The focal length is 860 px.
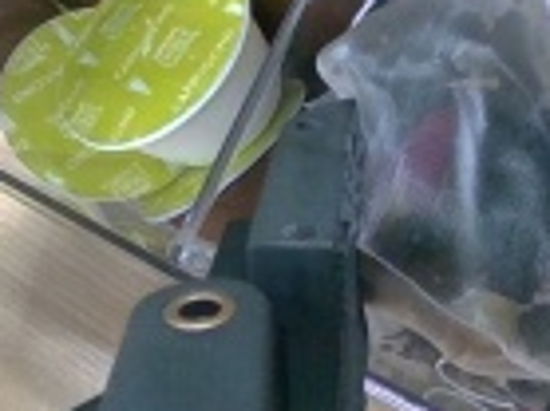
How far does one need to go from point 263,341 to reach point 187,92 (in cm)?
12.7

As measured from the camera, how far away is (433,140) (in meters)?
0.086

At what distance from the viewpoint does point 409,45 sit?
0.089 metres

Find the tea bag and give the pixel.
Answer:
(464, 167)

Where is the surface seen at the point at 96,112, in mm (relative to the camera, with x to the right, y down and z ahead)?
(-39, -21, 201)

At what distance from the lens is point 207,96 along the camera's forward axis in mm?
186

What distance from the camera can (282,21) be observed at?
185 mm

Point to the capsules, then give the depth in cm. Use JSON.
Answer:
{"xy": [128, 53], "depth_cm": 20.3}

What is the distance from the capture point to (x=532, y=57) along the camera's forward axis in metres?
0.087

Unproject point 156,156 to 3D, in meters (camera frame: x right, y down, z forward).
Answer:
(-0.026, -0.012, 0.199)

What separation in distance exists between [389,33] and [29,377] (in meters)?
0.206

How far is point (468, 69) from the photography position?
0.086m

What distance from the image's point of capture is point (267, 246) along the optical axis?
0.247 feet

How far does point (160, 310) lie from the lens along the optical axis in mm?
73

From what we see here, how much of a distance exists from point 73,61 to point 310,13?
0.060 meters
